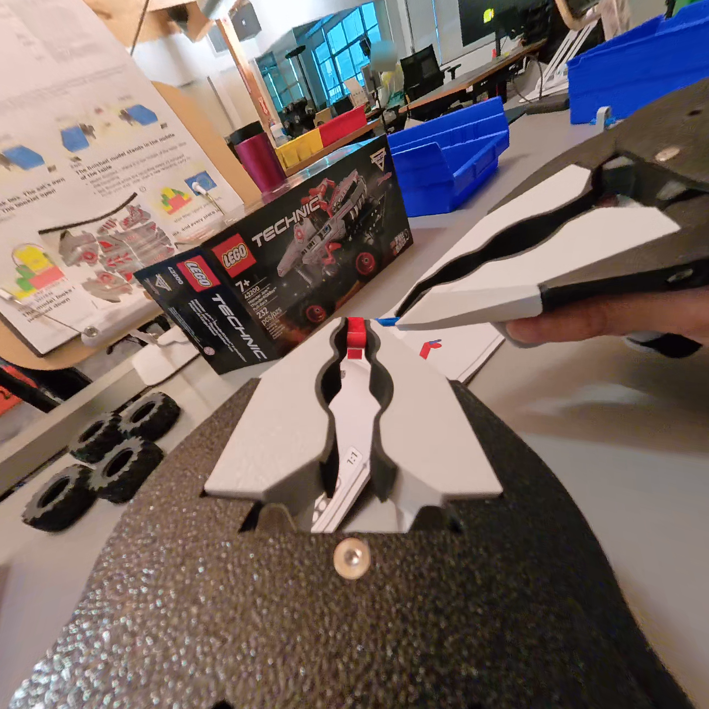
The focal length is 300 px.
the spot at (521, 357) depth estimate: 22.1 cm
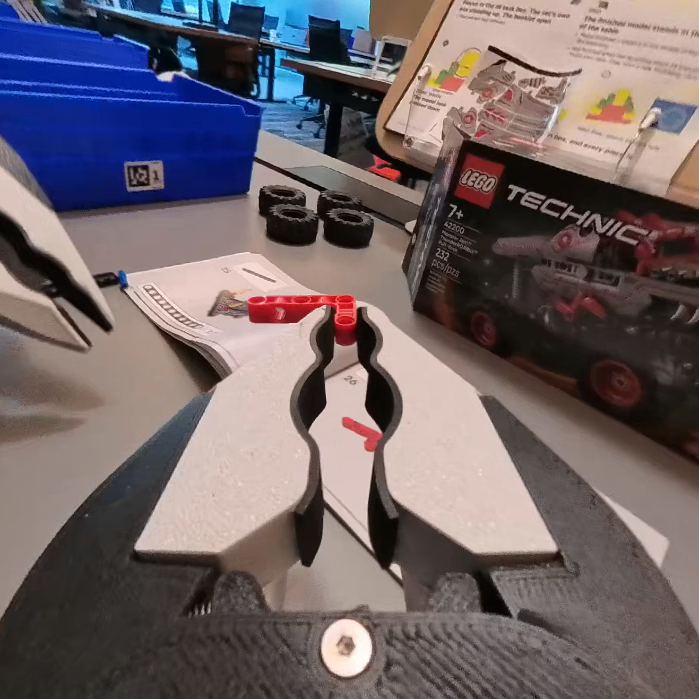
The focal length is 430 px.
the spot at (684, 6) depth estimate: 35.1 cm
